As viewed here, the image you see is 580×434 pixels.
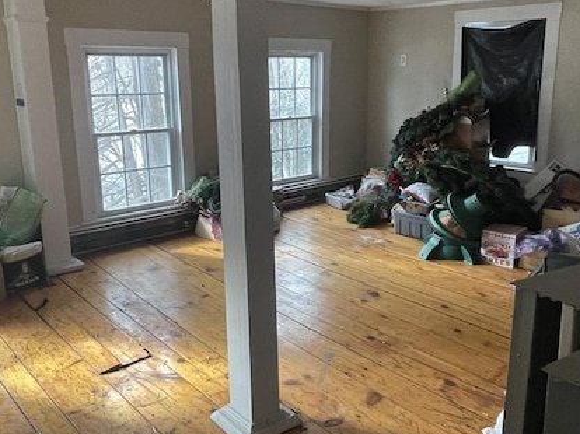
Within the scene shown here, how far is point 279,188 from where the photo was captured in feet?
19.2

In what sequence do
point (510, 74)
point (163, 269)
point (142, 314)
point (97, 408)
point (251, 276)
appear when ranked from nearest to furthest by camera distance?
point (251, 276), point (97, 408), point (142, 314), point (163, 269), point (510, 74)

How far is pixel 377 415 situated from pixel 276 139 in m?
3.70

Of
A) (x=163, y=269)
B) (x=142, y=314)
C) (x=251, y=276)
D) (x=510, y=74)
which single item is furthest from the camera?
(x=510, y=74)

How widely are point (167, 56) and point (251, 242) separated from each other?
3.10 meters

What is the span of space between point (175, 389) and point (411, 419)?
1.09 metres

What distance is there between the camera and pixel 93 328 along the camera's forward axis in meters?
3.34

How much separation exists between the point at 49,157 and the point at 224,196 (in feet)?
7.51

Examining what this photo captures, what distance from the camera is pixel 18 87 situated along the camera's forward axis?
3807 millimetres

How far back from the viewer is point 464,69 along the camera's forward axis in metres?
5.34

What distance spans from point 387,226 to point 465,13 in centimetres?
214

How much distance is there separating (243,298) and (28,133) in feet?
8.00

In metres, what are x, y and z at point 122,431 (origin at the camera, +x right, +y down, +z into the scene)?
(-0.70, 0.90, 2.41)

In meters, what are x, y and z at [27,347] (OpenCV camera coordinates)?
(-1.42, 0.70, 3.13)

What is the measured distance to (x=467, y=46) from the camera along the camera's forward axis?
5.26m

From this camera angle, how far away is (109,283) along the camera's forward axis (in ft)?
13.0

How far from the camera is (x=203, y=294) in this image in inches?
149

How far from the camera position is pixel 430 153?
4.83 meters

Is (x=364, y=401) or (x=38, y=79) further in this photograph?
(x=38, y=79)

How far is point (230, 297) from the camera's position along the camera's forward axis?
2.25m

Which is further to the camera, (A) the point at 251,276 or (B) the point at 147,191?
(B) the point at 147,191

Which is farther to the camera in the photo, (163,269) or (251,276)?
(163,269)

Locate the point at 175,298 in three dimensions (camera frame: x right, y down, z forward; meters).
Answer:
(-0.74, 0.53, 3.73)
